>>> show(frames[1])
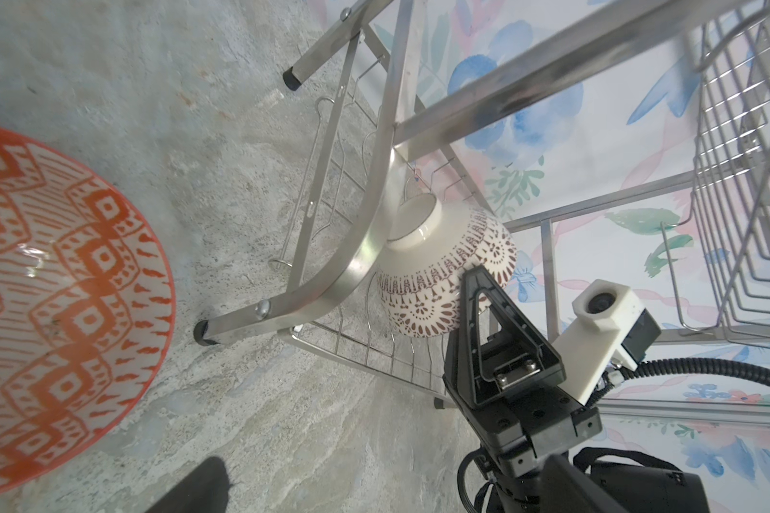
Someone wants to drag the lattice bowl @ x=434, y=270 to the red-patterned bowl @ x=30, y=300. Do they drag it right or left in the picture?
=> left
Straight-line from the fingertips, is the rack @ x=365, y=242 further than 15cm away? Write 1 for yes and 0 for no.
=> 0
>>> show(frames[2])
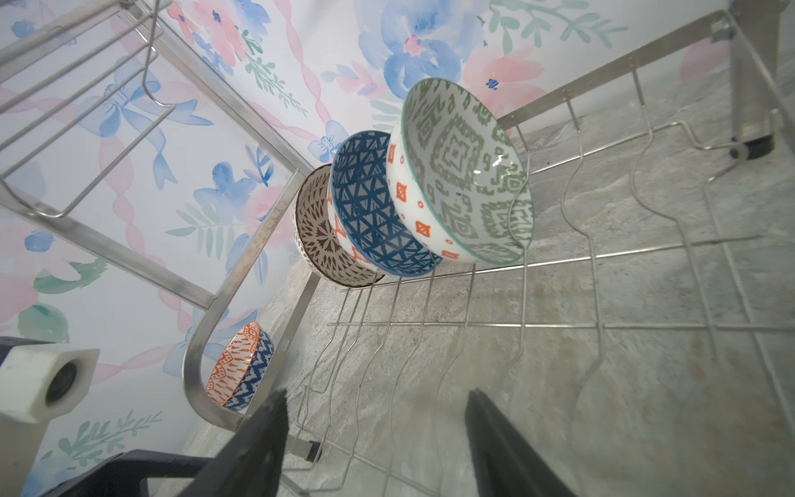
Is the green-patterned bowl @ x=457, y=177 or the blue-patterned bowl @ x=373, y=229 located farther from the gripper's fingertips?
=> green-patterned bowl
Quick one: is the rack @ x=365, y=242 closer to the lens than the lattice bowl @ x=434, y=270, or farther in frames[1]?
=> closer
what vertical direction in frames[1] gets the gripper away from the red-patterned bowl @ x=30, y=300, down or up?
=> down
